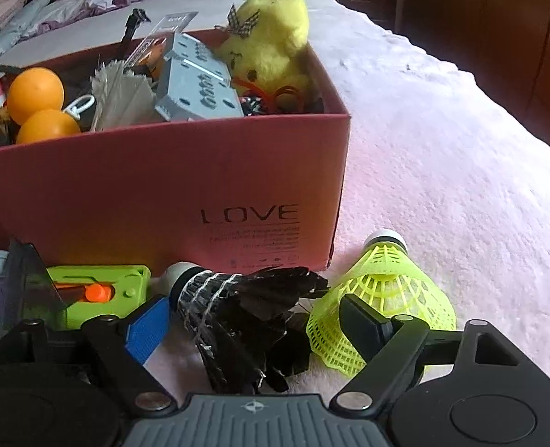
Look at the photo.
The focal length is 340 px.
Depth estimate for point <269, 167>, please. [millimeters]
138 mm.
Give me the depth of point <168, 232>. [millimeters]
159 mm.
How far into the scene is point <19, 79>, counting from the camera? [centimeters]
15.5 cm.
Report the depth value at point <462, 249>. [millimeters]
193 mm.
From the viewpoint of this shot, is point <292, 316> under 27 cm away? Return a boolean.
True
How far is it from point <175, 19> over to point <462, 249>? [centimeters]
27.2 cm.
